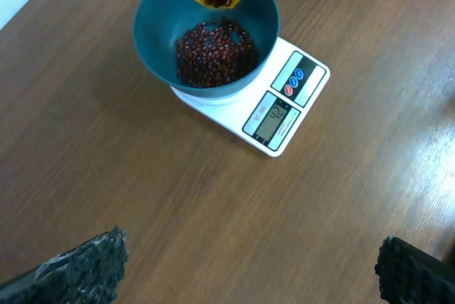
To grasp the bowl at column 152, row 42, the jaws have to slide left.
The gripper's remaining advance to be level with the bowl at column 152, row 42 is 293 mm.
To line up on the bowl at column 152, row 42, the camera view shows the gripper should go up.
